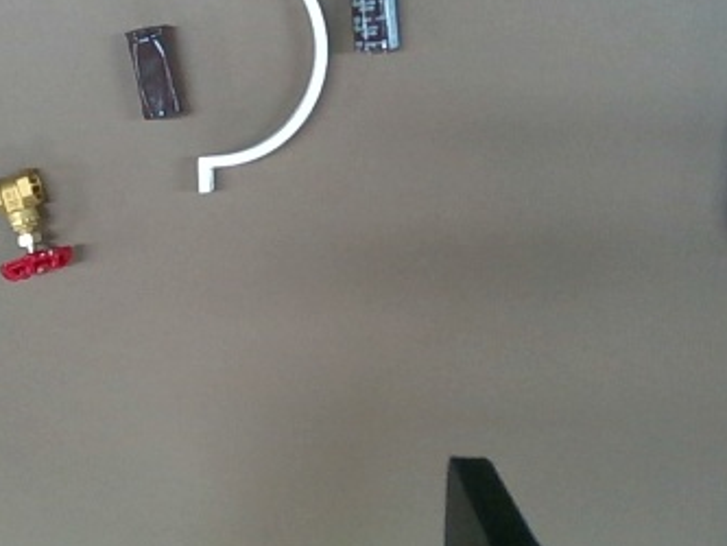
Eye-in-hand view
<question>the depth at the surface at (618,73) (millimeters)? No need to be exact.</question>
<answer>609mm</answer>
<question>Give the 3D distance separating the surface at (330,221) and the surface at (380,18). Report lengths in millimeters. No need to be exact.</question>
<answer>152mm</answer>
<question>Tell me if the surface at (714,114) is beyond 300mm from the camera.</question>
<answer>yes</answer>
<question>Depth to the surface at (424,16), please. Report lengths in millimeters. No need to be exact.</question>
<answer>582mm</answer>
<question>The surface at (518,46) — depth (millimeters)? No need to be exact.</question>
<answer>595mm</answer>
<question>Estimate depth: the surface at (380,18). Report lengths in millimeters. No need to be exact.</question>
<answer>552mm</answer>
